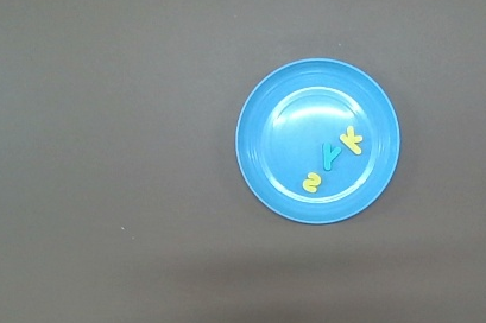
Tell me the width of the blue plate at pixel x=317, y=127 in the real world. Tell me briefly.
Close to 20 centimeters.
Find the distance between the blue plate at pixel x=317, y=127 and the camera. Answer in a sentence.
That's 57 centimeters.
